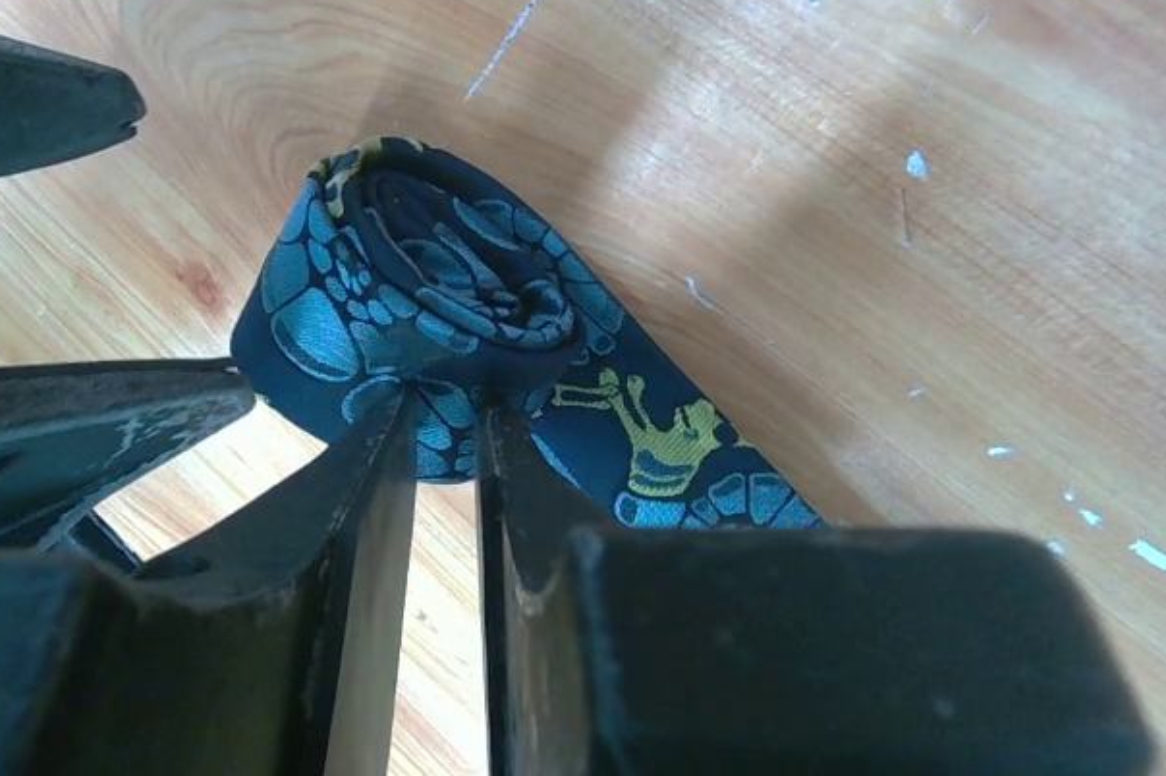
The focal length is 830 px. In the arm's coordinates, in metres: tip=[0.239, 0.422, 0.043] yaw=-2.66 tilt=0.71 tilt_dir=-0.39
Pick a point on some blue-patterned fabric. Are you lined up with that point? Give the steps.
Blue-patterned fabric: at (431, 292)
Going straight down, the gripper lands at: (443, 408)
Offset right in the picture: about 0.003 m
Offset up in the picture: about 0.025 m
Picture right, in the arm's axes = (cos(yaw), sin(yaw)) = (cos(-2.66), sin(-2.66)) = (-0.886, -0.463)
Picture up, in the arm's axes = (-sin(yaw), cos(yaw)) = (0.463, -0.886)
Move = offset right * picture right + offset up * picture up = 0.003 * (-0.886, -0.463) + 0.025 * (0.463, -0.886) = (0.009, -0.024) m
Target = tip + move = (0.239, 0.422) + (0.009, -0.024) = (0.248, 0.398) m
Length of the move = sqrt(0.009^2 + (-0.024)^2) = 0.026 m
Lined up (within 0.02 m)? 0.026 >= 0.02, so no
